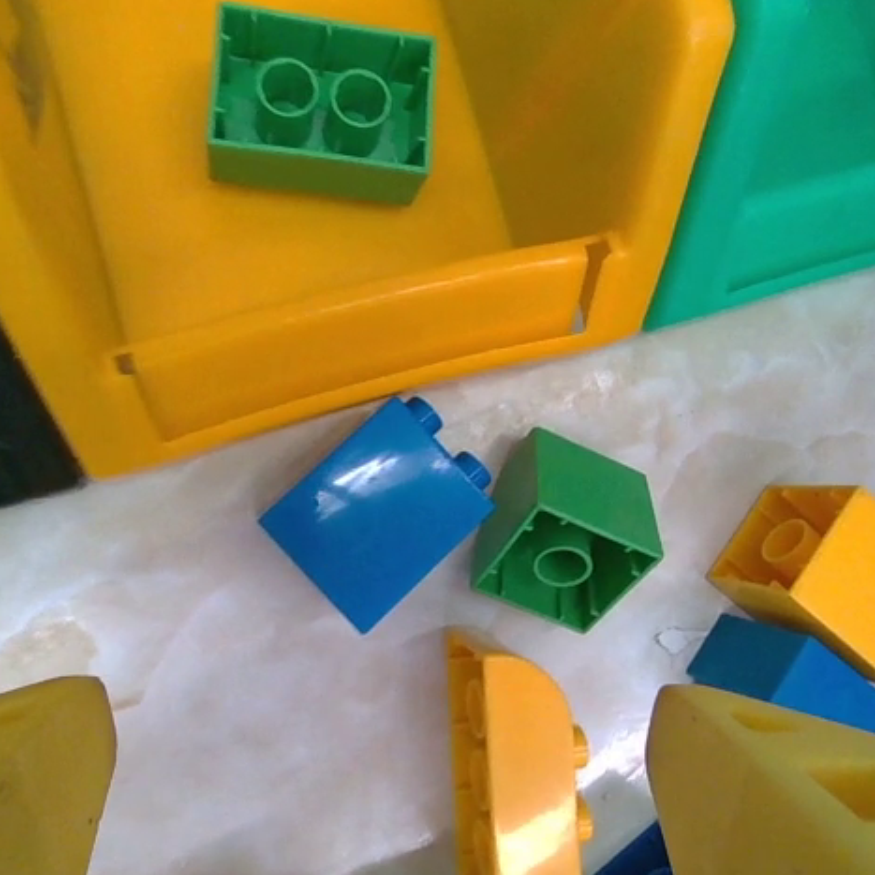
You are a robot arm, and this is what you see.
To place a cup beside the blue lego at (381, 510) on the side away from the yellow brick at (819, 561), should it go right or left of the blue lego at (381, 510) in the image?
Left
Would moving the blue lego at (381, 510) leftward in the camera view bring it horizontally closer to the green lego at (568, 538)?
No
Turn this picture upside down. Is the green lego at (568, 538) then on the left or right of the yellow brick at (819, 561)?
Right
